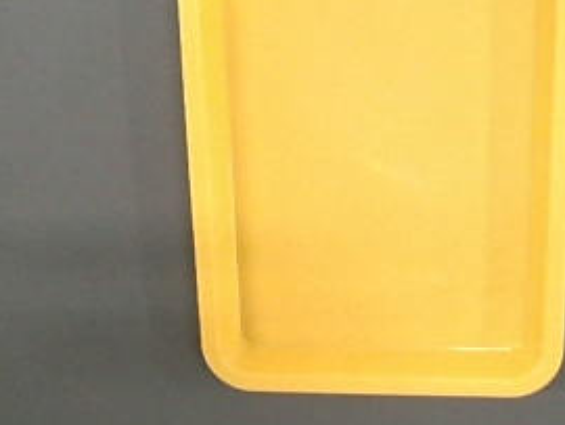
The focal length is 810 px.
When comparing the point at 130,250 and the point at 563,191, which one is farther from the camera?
the point at 130,250

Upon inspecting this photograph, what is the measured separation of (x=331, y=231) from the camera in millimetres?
605

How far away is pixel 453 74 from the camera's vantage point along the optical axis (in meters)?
0.56

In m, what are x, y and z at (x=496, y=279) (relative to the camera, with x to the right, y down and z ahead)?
(0.159, 0.049, 0.598)

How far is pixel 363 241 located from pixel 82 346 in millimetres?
244

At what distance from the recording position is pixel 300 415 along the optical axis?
65.1 centimetres

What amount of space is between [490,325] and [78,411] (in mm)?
341

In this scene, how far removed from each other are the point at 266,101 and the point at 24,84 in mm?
185

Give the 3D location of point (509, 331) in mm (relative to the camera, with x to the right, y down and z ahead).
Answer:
(171, 89, 607)

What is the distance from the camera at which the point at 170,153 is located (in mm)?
606

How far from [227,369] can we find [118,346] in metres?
0.10

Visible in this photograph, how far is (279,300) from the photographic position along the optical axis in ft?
2.05

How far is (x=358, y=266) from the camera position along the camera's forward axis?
2.001 ft

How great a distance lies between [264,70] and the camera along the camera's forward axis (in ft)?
1.90

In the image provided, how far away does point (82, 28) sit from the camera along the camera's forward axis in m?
0.59

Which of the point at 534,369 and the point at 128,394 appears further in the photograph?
the point at 128,394

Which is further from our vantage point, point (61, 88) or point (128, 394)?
point (128, 394)
